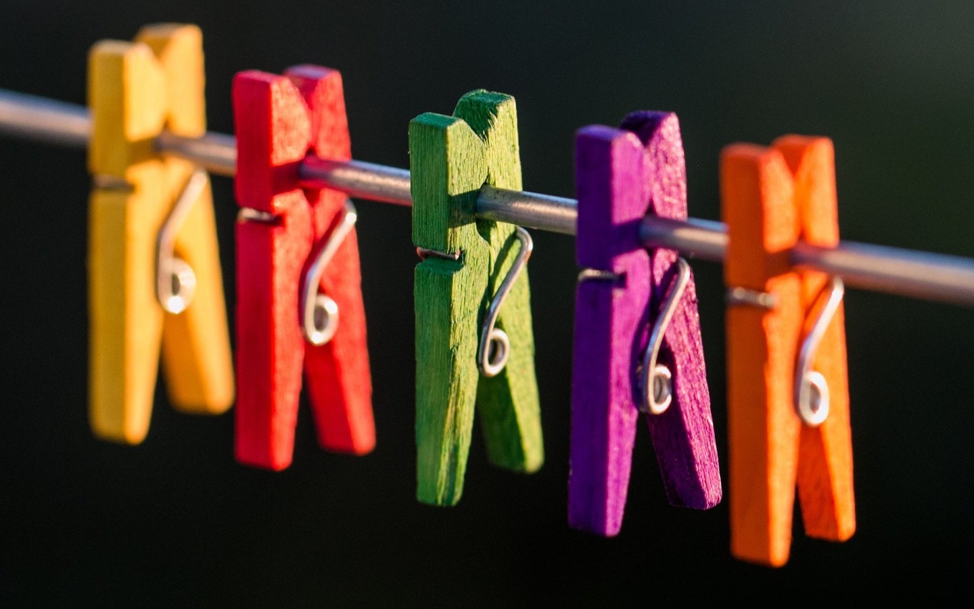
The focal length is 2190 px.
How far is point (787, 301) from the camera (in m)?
0.147
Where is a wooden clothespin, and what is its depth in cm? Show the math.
Position in the image: (785, 349)
Endpoints: (779, 139), (785, 559)
Apparent size = √((785 - 779)² + (559 - 139)²) = 420 px
Real size ≈ 2.8 cm
Distance = focal length × real size / apparent size = 2190 × 2.8 / 420 = 14.6 cm
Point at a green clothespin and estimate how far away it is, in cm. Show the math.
Position in the image: (471, 298)
Endpoints: (458, 497), (465, 97)
Apparent size = √((465 - 458)² + (497 - 97)²) = 400 px
Real size ≈ 2.9 cm
Distance = focal length × real size / apparent size = 2190 × 2.9 / 400 = 15.9 cm
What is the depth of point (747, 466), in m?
0.148
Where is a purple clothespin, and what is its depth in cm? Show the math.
Position in the image: (635, 325)
Endpoints: (617, 530), (629, 115)
Apparent size = √((629 - 617)² + (530 - 115)²) = 415 px
Real size ≈ 2.9 cm
Distance = focal length × real size / apparent size = 2190 × 2.9 / 415 = 15.3 cm
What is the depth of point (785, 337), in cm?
14.7
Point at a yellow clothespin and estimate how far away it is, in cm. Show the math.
Position in the image: (152, 238)
Endpoints: (143, 436), (146, 28)
Apparent size = √((146 - 143)² + (436 - 28)²) = 408 px
Real size ≈ 3.3 cm
Distance = focal length × real size / apparent size = 2190 × 3.3 / 408 = 17.7 cm
